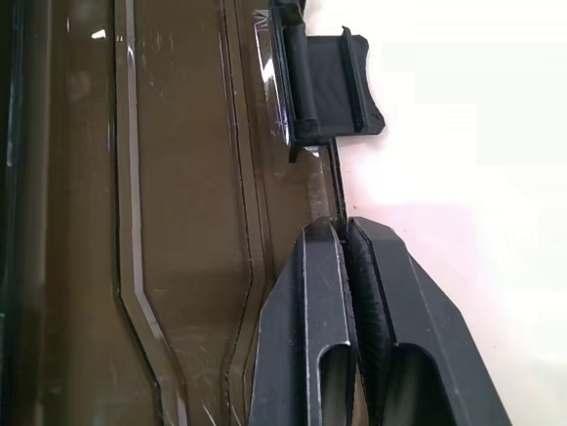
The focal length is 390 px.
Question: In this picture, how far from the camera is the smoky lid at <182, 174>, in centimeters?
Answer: roughly 10.6 cm

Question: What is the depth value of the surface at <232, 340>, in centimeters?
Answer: roughly 9.2 cm

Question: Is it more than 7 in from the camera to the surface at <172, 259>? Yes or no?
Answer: no

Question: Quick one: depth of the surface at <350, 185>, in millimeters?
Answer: roughly 110 mm

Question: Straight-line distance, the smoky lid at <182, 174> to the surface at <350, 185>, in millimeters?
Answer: roughly 47 mm

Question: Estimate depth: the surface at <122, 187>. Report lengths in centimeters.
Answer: roughly 10.2 cm

